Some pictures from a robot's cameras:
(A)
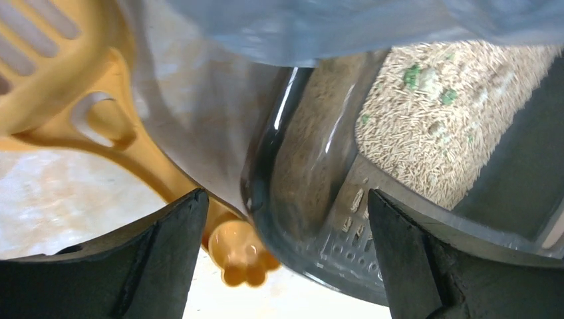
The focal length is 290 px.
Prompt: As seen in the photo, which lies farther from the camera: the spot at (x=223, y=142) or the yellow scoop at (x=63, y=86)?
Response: the spot at (x=223, y=142)

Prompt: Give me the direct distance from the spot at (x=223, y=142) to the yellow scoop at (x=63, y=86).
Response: 8.7 cm

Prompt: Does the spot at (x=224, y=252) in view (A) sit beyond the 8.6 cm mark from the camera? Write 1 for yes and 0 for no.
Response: 1

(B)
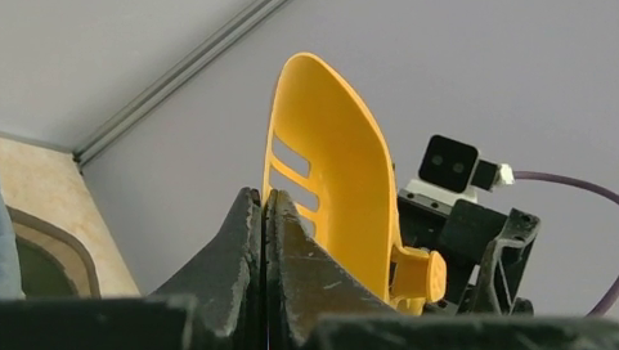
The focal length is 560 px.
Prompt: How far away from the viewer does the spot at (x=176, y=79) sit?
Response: 96.6 cm

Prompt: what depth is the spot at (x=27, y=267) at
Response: 59.8 cm

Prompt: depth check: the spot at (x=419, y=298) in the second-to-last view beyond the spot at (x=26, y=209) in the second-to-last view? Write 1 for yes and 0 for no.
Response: 0

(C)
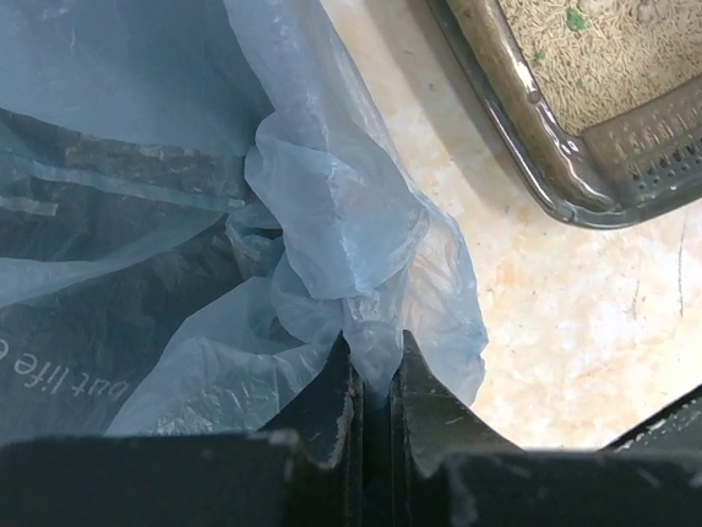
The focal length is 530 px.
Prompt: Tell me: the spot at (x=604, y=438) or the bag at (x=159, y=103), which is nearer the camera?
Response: the bag at (x=159, y=103)

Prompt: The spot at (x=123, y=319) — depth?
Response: 23.1 cm

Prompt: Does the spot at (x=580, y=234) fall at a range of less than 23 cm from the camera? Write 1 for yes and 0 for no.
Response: 0

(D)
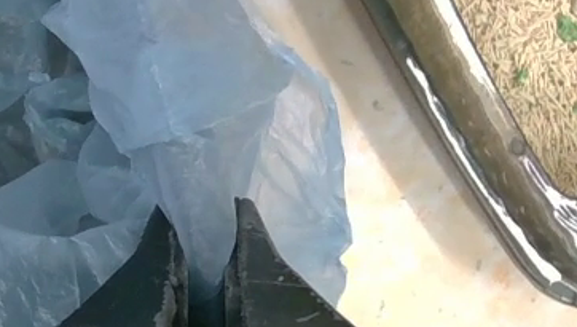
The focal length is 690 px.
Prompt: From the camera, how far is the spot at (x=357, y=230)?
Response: 41.2 cm

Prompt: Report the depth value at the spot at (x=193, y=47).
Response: 12.6 cm

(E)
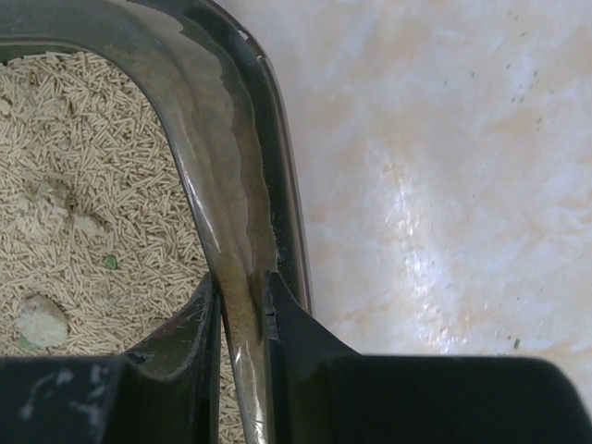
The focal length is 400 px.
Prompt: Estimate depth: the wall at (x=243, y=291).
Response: 13.3 cm

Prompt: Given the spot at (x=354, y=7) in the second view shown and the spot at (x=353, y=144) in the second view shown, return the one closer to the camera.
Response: the spot at (x=353, y=144) in the second view shown

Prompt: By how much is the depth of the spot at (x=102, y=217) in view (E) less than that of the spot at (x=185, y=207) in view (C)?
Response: 3.7 cm

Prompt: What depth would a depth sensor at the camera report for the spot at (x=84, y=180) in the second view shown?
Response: 100.5 cm

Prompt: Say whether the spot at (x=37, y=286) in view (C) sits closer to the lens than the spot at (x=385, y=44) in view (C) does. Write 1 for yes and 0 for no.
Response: 1

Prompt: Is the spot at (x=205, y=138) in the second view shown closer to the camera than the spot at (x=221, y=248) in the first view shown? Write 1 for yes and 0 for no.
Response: 0

